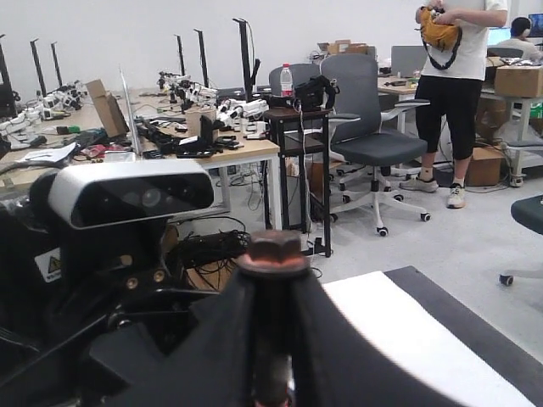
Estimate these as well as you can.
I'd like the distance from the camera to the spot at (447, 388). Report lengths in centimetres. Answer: 56.9 centimetres
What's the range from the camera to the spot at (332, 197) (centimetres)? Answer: 313.6 centimetres
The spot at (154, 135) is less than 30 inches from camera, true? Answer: no
